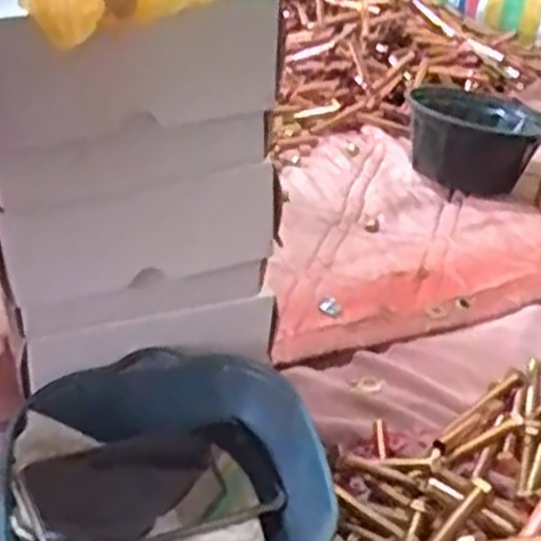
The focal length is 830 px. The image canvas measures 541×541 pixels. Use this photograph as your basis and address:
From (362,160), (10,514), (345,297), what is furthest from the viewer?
(362,160)

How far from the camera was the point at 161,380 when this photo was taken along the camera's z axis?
1.863ft

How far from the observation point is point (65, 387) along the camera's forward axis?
55.0 cm

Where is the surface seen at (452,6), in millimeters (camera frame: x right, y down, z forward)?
(325, -473, 1491)

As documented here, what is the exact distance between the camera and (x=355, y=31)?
110.1 cm

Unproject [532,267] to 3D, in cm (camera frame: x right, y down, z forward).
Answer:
(25.2, -0.4, 81.9)

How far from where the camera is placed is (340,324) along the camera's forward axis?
712 mm

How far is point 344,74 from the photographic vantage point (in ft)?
3.528

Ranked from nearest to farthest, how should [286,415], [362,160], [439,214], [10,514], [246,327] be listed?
[10,514] < [286,415] < [246,327] < [439,214] < [362,160]

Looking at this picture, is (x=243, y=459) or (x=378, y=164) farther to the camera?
(x=378, y=164)

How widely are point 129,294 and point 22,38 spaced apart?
18.7 cm

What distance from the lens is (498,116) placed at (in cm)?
94.9

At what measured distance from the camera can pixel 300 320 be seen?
28.32 inches

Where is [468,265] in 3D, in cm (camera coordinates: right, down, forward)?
(18.7, -0.5, 80.2)

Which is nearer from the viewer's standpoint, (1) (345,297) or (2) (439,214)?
(1) (345,297)

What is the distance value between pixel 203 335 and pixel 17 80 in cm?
23.3

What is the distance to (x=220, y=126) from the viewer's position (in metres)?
0.500

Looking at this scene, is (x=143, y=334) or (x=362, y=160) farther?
(x=362, y=160)

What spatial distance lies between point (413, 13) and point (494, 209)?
15.70 inches

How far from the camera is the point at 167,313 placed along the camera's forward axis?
55.4cm

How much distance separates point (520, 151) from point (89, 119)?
57.5 cm

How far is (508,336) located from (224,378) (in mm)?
295

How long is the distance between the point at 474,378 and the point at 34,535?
0.386 m
